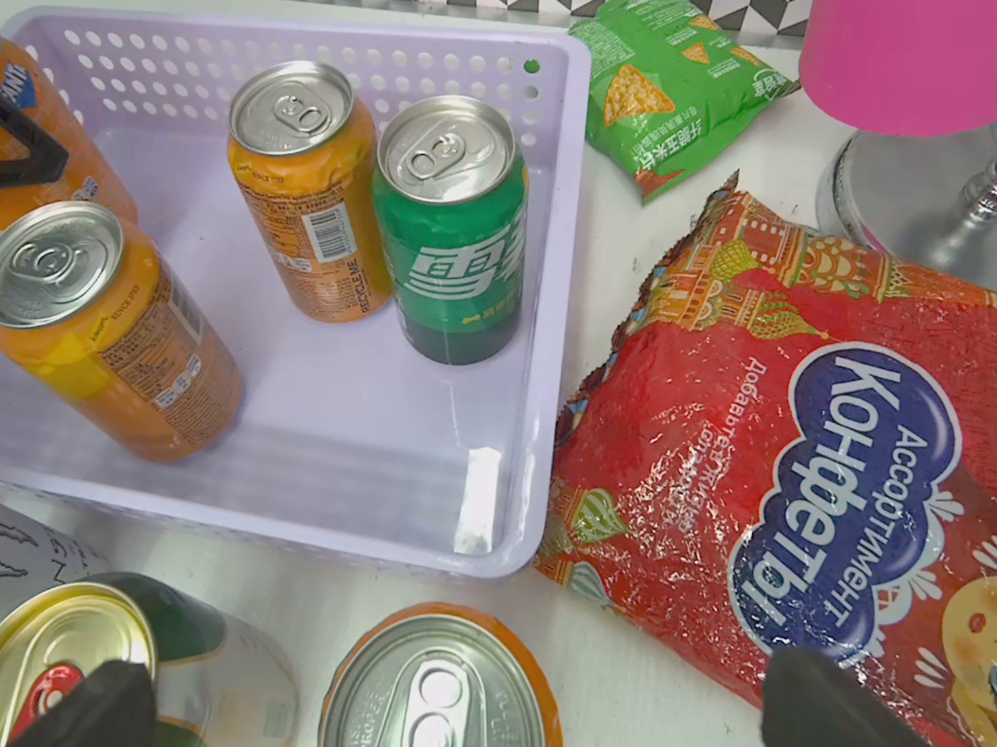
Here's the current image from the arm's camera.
Q1. Work out how far the lavender basket at (380, 455) is from the camera's viewpoint.
A1. 307 millimeters

Q2. Ignore everything else; how wide is the green can at (449, 190)?
A2. 59 millimeters

Q3. Work out how far the lavender basket at (380, 455) is from the green can at (449, 190).
A3. 130 millimeters

Q4. Report the longest visible dimension of the green can at (449, 190).
A4. 121 millimeters

Q5. Checking: how far is the red snack bag at (865, 466) from my camera right now?
A5. 246 millimeters

